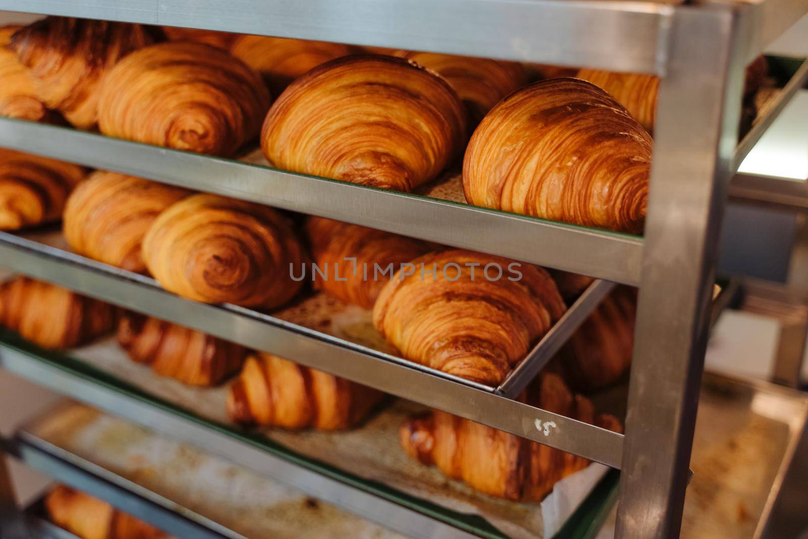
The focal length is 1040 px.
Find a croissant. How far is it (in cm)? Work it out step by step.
Position in the image: (501, 448)
Edge pixels: (410, 456), (620, 430)
Size in pixels = √((620 - 410)² + (456 - 430)²) = 212 px
Real size ≈ 14.0 cm
Depth = focal length · real size / size in pixels = 1040 · 14.0 / 212 = 68.7 cm
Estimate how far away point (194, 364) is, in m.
0.805
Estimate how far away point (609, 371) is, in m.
0.751
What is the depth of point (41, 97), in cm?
74.5
